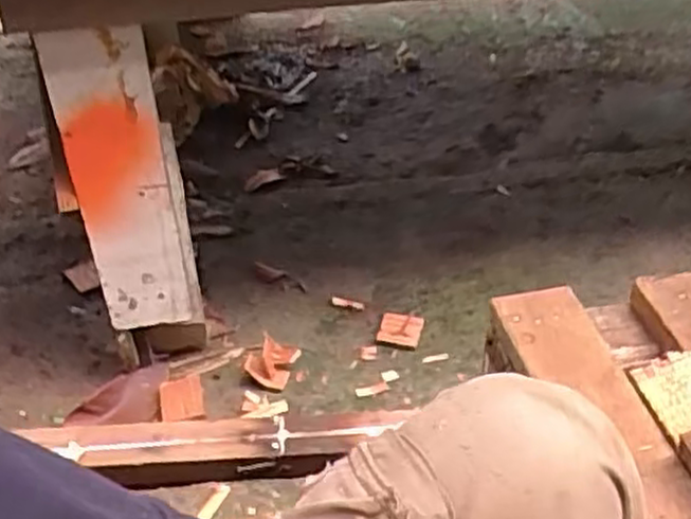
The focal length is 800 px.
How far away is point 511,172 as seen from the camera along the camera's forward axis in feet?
5.15

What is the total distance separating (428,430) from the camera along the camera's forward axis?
336 mm

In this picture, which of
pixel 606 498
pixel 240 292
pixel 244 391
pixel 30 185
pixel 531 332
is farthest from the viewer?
pixel 30 185

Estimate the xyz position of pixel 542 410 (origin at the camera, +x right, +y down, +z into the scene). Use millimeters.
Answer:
(81, 62, 327)

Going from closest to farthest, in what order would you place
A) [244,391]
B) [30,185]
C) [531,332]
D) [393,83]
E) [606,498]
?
[606,498]
[531,332]
[244,391]
[30,185]
[393,83]

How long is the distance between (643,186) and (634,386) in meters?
1.02

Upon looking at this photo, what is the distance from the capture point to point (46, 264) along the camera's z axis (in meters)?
1.28

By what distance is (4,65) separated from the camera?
73.01 inches

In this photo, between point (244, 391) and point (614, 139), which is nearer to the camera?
point (244, 391)

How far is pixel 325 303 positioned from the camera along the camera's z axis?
1225 mm

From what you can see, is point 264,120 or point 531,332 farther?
point 264,120

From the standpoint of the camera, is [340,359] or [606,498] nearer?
[606,498]

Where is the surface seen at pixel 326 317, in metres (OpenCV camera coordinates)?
(-0.028, 0.086, 1.187)

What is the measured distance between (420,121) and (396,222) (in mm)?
372

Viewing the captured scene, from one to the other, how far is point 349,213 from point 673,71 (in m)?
0.95

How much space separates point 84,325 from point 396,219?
22.00 inches

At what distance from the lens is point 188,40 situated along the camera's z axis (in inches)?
81.10

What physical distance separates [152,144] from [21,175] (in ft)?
2.38

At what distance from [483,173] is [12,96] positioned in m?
1.01

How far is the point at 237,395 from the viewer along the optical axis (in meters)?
1.07

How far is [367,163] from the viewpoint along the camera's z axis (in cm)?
152.8

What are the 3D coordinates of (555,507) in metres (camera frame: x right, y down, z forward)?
(0.080, 0.095, 0.306)

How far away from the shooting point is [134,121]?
0.84m
